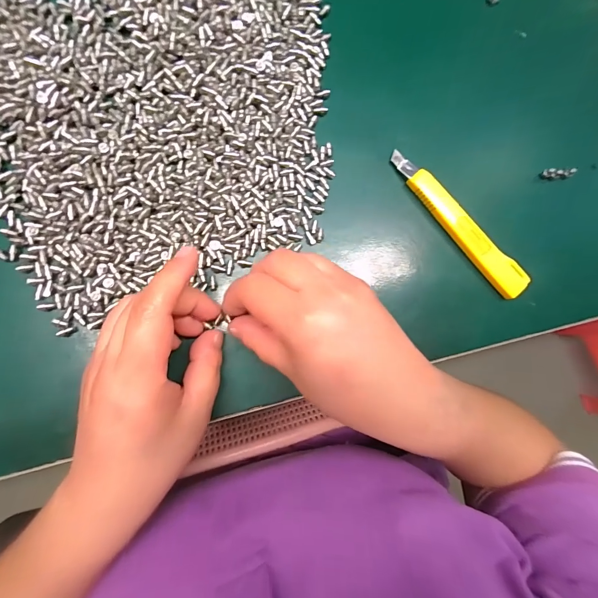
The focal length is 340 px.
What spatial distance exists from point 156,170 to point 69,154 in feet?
0.174

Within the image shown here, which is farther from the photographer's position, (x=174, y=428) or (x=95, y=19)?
(x=95, y=19)

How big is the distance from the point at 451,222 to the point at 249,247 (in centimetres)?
14.6

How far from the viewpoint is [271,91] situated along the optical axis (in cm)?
24.0

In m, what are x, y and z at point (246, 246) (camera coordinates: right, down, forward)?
(-0.035, -0.035, 0.230)

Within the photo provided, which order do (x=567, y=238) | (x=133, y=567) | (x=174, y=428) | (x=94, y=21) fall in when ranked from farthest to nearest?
(x=567, y=238) > (x=94, y=21) > (x=133, y=567) > (x=174, y=428)

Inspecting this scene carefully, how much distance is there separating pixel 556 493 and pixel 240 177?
298 mm

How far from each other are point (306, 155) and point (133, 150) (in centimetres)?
11.7

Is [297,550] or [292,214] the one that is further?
[292,214]

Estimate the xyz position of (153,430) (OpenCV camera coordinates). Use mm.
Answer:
(-73, 66, 171)

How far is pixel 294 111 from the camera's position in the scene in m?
0.244

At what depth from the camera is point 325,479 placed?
23.7 cm

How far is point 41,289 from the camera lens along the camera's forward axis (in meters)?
0.217

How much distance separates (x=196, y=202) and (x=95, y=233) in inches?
2.64

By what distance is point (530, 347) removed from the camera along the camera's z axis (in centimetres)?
118.8

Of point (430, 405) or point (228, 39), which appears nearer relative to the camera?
point (430, 405)

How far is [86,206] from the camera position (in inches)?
8.64

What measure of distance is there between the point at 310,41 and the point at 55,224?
0.715 feet

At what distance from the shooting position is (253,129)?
0.238 m

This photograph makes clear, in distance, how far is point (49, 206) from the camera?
0.217 meters

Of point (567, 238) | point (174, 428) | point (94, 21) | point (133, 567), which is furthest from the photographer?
point (567, 238)

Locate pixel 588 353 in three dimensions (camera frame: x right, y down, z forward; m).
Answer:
(0.843, 0.158, 0.993)

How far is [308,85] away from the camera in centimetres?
24.8
